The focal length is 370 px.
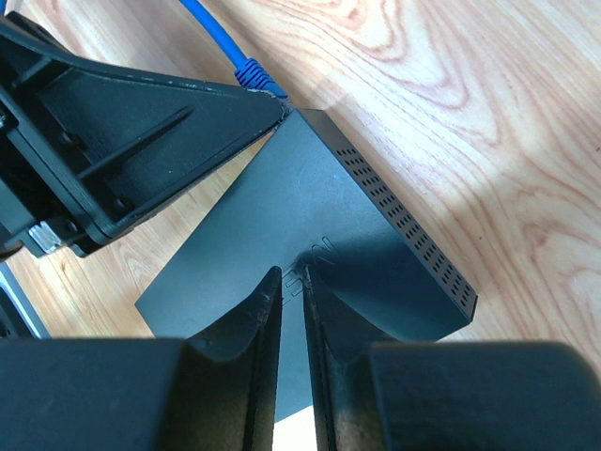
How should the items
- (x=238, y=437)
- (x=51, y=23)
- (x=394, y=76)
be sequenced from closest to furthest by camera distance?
(x=238, y=437) → (x=394, y=76) → (x=51, y=23)

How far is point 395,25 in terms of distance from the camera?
0.443 ft

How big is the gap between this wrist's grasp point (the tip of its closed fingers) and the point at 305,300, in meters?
0.013

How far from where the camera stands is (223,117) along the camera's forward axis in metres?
0.139

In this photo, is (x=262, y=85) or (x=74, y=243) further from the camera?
(x=262, y=85)

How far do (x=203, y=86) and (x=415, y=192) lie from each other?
91mm

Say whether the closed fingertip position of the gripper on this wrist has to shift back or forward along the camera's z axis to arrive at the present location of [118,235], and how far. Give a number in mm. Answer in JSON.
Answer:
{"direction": "back", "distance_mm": 18}

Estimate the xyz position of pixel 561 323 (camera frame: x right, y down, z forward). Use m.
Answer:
(0.095, 0.036, 0.129)

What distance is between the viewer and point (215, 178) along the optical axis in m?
0.197

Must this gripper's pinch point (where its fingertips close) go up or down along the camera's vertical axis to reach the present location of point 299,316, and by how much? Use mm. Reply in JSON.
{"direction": "down", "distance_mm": 20}

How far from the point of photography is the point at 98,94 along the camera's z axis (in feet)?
0.433

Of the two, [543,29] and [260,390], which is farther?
[543,29]

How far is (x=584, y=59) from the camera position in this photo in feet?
0.363

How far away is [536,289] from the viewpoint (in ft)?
0.429

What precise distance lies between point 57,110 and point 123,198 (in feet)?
0.128

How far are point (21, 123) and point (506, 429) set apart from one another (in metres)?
0.150

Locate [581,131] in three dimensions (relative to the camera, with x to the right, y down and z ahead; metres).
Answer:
(0.091, -0.030, 0.115)

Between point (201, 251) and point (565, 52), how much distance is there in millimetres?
161

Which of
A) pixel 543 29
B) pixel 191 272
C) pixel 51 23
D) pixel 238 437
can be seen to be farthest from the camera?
pixel 51 23

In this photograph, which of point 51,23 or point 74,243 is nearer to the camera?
point 74,243

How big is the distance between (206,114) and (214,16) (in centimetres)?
6.9

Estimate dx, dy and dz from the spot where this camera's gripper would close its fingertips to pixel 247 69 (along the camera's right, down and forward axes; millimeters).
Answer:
(-20, -86, 6)

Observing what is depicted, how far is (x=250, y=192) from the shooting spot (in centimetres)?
15.5

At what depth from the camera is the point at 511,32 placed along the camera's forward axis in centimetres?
11.8

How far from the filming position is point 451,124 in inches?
5.25

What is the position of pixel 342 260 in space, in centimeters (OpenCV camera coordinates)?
(1.8, 1.4, 14.0)

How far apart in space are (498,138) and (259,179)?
0.090 meters
